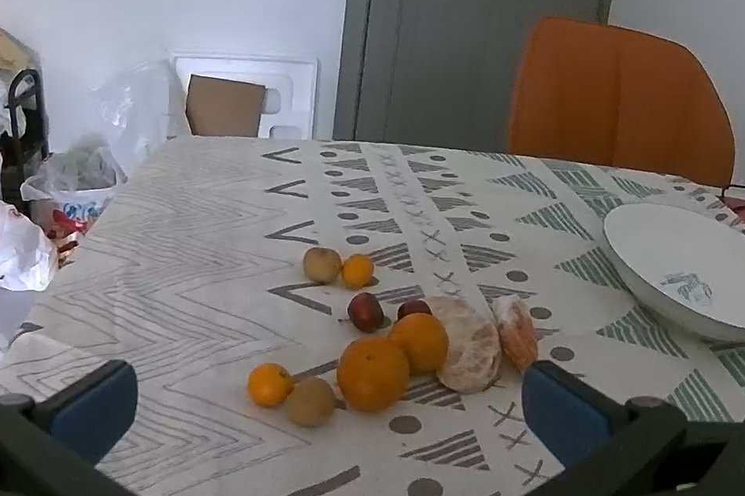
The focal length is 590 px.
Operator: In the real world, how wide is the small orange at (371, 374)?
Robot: 1.6 inches
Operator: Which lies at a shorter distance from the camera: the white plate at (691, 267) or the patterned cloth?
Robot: The patterned cloth
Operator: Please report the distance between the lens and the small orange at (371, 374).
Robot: 12.5 inches
